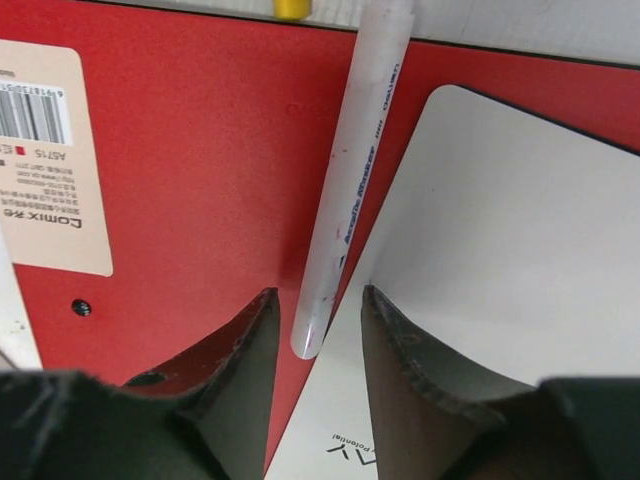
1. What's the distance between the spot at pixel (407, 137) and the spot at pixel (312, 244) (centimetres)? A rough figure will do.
Estimated: 4 centimetres.
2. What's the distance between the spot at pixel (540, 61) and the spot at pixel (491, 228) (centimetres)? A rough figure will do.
Estimated: 5 centimetres.
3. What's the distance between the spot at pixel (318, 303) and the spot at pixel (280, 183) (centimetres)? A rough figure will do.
Estimated: 4 centimetres.
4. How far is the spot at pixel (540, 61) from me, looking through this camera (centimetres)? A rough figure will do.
The spot at pixel (540, 61) sits about 11 centimetres away.
